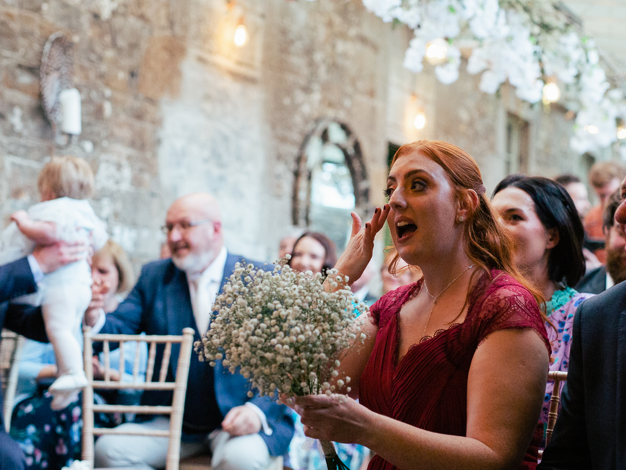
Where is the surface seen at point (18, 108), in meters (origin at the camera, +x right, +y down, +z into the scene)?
(-1.78, -0.76, 6.03)

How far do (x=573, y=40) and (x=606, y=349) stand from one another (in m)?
7.44

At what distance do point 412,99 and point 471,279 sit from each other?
28.9 ft

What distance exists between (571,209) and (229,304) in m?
1.71

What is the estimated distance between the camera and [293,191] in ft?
29.4

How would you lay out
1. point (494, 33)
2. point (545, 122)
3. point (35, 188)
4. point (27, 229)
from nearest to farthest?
1. point (27, 229)
2. point (35, 188)
3. point (494, 33)
4. point (545, 122)

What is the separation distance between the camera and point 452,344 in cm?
234

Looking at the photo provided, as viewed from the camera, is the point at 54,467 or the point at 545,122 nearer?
the point at 54,467

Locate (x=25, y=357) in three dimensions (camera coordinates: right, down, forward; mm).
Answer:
(-1486, 638, 5125)

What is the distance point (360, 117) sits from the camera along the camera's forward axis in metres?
10.0

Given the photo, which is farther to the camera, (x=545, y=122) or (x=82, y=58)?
(x=545, y=122)

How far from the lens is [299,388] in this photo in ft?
6.88

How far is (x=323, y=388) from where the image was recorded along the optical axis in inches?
82.6

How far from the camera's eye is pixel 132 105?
23.0ft

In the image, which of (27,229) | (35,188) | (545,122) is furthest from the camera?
(545,122)

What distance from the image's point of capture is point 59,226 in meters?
4.42

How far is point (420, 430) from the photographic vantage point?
83.9 inches

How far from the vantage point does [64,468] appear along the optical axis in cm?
415

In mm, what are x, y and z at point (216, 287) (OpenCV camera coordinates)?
(-483, 266, 4881)

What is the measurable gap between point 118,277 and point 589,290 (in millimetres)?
2884

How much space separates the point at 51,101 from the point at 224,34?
7.15 feet

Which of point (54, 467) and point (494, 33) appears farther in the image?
point (494, 33)

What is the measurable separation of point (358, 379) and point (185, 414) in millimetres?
2339
